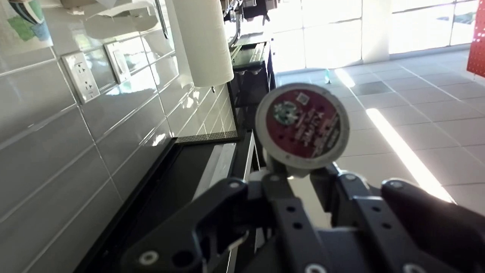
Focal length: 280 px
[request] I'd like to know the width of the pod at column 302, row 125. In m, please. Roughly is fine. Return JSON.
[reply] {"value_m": 0.05}
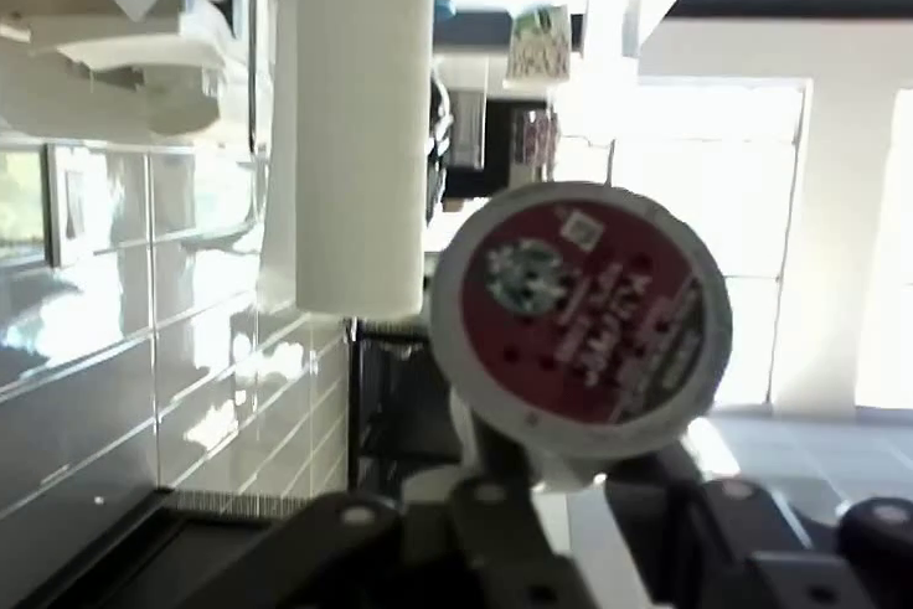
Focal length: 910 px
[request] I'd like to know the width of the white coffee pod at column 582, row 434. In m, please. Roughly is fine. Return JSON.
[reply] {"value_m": 0.05}
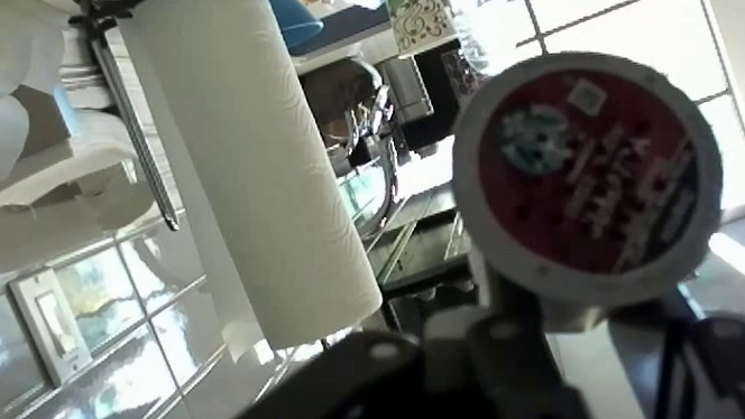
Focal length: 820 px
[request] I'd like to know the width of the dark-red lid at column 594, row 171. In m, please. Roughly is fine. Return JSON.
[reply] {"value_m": 0.05}
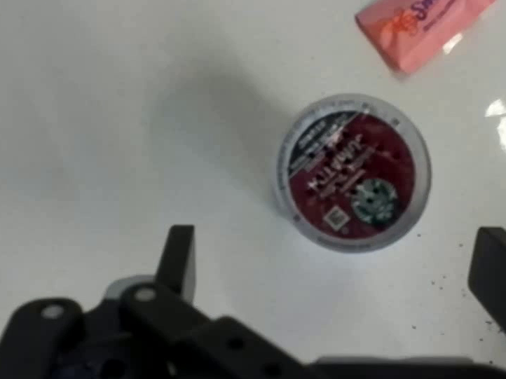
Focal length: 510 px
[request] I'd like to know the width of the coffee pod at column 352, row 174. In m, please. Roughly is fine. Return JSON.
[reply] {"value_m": 0.05}
